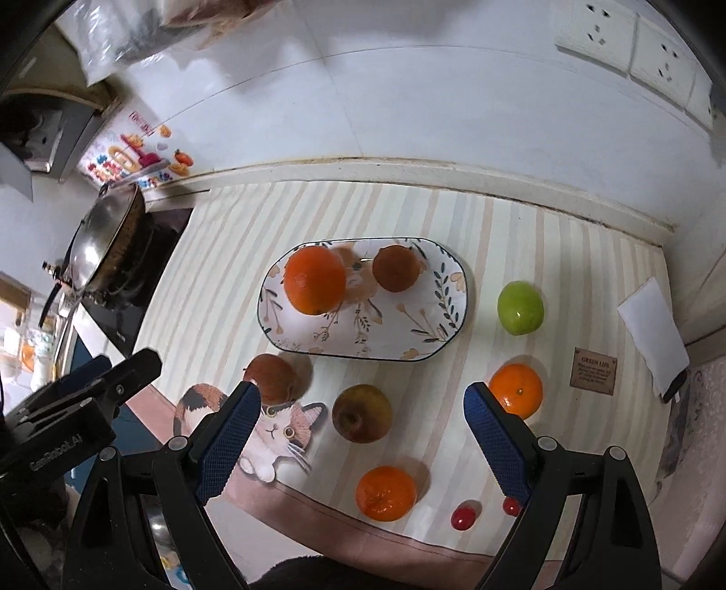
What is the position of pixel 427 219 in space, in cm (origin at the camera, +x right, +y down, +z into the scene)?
(9.6, -12.9, 38.7)

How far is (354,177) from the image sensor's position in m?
0.443

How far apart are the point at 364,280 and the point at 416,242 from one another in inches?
3.35

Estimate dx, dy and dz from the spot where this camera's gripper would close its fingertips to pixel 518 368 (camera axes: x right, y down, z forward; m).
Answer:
(0.161, 0.025, 0.124)

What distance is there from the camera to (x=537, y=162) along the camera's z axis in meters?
0.288

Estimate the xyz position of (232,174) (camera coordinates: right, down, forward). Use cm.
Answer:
(-28.3, -29.3, 51.6)

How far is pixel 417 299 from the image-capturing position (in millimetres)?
342

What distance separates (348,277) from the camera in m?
0.379

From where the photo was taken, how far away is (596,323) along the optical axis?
27.0 centimetres

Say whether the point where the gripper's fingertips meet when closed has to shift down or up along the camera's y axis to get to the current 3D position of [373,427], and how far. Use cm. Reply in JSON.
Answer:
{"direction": "down", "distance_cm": 8.4}

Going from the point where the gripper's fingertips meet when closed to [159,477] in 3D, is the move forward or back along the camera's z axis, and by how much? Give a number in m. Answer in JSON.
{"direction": "back", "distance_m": 0.078}

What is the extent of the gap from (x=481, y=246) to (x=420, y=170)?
147 millimetres

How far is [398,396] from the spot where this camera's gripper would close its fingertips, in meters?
0.202

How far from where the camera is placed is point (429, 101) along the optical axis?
0.886 feet

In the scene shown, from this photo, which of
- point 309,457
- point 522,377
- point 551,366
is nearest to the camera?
point 522,377

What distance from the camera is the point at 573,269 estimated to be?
30.2 centimetres

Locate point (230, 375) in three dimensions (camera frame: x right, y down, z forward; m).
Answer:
(-0.200, 0.103, 0.387)

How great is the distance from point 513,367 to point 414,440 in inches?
5.39

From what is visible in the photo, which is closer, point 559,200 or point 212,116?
point 559,200

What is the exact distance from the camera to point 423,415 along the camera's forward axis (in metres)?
0.300

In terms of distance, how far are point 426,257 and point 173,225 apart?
2.081ft

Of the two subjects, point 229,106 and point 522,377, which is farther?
point 229,106

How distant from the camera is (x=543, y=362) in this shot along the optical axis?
0.279 meters

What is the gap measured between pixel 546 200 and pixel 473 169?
0.402 feet

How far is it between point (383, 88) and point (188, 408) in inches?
22.04

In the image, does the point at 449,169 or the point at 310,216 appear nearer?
the point at 449,169

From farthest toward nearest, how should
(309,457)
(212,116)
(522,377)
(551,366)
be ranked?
(212,116), (309,457), (551,366), (522,377)
